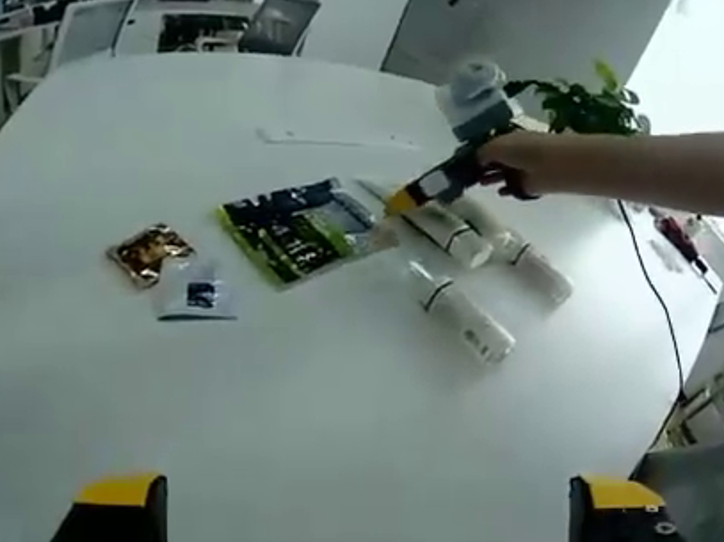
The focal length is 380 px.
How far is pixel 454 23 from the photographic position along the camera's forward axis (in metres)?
2.782

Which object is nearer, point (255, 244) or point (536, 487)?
point (536, 487)

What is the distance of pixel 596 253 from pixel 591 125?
47.7cm

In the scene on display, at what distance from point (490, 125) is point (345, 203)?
179 mm

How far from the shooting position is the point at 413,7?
10.005 feet

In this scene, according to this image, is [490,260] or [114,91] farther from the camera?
[114,91]

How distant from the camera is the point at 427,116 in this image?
83.5 centimetres

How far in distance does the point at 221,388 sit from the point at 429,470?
0.486ft

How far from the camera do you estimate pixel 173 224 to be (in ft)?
1.045

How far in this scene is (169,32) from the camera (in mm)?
1899

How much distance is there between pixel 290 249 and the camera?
0.336 meters

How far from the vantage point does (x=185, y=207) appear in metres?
0.342

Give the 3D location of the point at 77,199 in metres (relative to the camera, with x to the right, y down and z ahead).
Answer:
(-0.296, -0.084, 0.305)

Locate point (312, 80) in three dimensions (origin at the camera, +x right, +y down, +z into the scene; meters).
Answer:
(-0.117, -0.446, 0.792)

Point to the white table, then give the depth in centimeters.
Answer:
[331,420], 23.0 centimeters

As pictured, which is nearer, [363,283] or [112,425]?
[112,425]

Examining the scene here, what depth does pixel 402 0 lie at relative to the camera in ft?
8.001

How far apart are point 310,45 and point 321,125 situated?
240.7 centimetres
